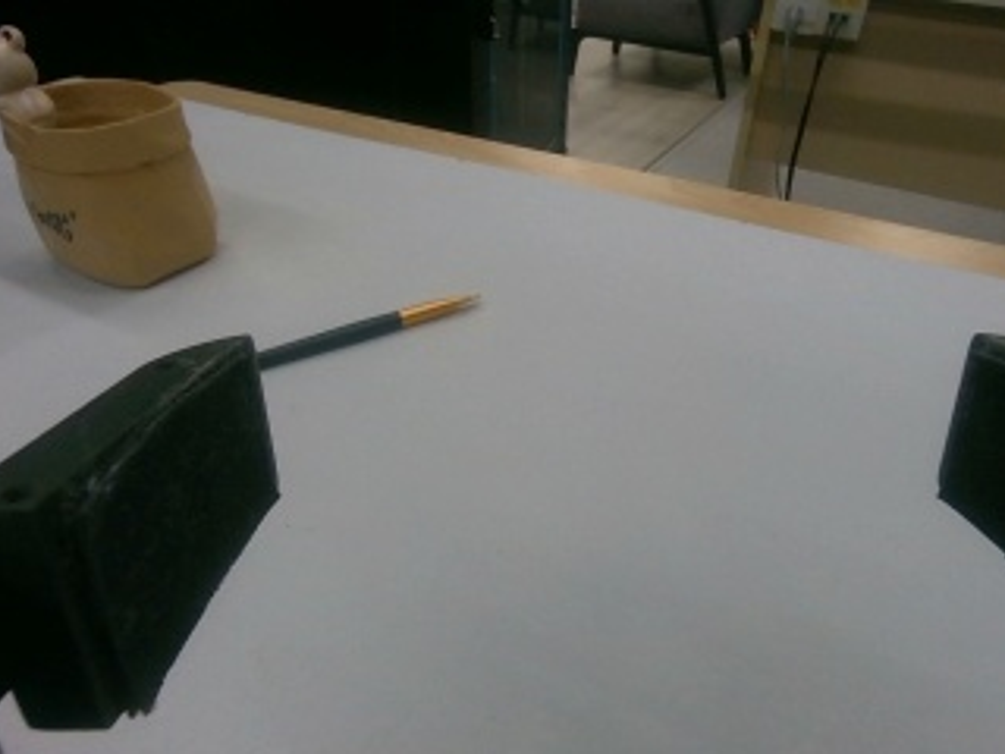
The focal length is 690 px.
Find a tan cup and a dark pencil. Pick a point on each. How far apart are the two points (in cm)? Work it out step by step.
Tan cup: at (111, 183), depth ≈ 29.7 cm
Dark pencil: at (353, 334), depth ≈ 29.7 cm
Offset across the image ≈ 12.5 cm
Depth offset = 29.7 - 29.7 = 0.0 cm
Straight-line distance = sqrt(offset across the image^2 + depth offset^2) = sqrt(12.5^2 + 0.0^2) = 12.5 cm
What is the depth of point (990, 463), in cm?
8.3
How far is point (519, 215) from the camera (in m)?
0.413
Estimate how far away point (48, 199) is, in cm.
30.1
